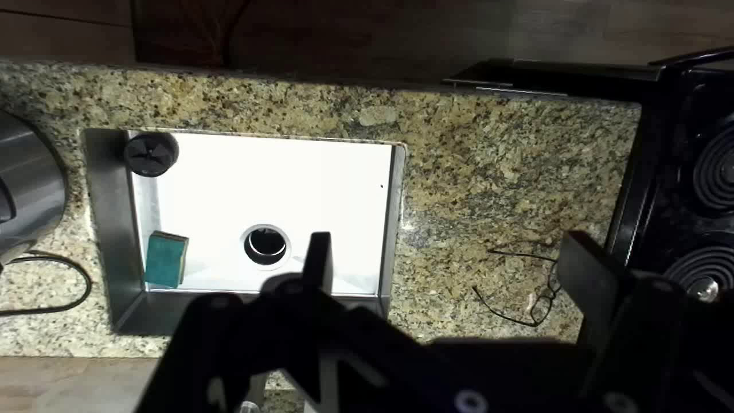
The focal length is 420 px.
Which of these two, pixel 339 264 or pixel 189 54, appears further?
pixel 189 54

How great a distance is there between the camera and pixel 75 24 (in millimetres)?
1019

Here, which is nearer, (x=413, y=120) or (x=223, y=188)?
(x=413, y=120)

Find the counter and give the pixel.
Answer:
(459, 194)

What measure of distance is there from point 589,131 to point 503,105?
166mm

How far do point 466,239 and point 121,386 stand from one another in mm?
678

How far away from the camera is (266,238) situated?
937mm

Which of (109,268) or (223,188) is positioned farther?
(223,188)

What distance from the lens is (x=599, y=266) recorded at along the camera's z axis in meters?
0.13

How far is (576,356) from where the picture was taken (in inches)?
3.69

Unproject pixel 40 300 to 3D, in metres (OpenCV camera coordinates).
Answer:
(-0.593, 0.168, 0.758)

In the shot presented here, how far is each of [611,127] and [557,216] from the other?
0.588 feet

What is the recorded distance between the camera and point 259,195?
2.937 ft

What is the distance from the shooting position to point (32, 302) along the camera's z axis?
758mm

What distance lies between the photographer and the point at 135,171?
0.83m

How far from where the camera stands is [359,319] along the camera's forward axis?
3.71 inches

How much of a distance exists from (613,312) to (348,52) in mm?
1501

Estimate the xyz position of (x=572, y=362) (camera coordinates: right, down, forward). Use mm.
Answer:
(44, 34, 91)
